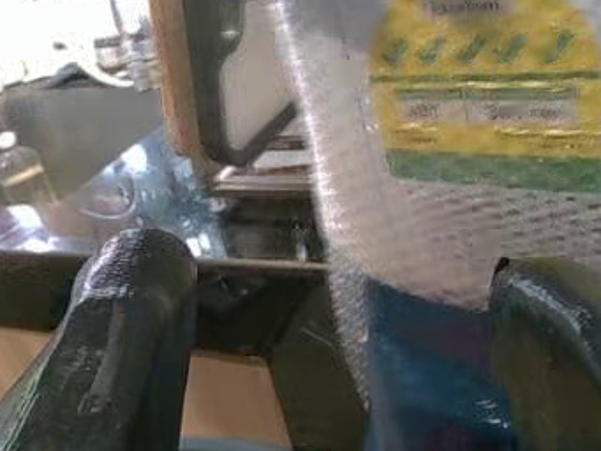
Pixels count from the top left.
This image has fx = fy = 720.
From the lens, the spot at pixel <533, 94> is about 9.1 in away.
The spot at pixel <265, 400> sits 22.4 in from the camera.
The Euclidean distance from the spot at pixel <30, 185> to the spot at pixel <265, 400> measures 28.1 in.
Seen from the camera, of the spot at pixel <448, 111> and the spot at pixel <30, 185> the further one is the spot at pixel <30, 185>.
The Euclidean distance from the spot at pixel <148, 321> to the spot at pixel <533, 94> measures 7.4 in.
